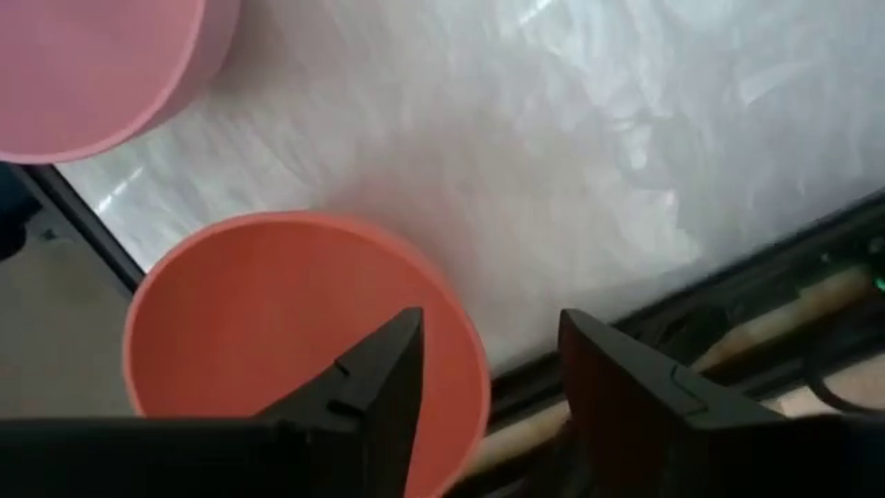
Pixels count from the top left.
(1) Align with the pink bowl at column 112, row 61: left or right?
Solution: Easy: left.
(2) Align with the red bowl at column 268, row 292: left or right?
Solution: Easy: left.
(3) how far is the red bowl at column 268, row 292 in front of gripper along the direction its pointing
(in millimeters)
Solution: Something like 97 millimeters.
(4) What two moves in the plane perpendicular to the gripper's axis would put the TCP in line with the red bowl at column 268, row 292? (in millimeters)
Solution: The gripper should go 96 millimeters to the left and 37 millimeters down.
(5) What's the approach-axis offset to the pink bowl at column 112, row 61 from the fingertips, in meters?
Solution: I'd say 0.115 meters.
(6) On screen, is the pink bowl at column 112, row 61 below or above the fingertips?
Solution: In the photo, the pink bowl at column 112, row 61 is above the fingertips.
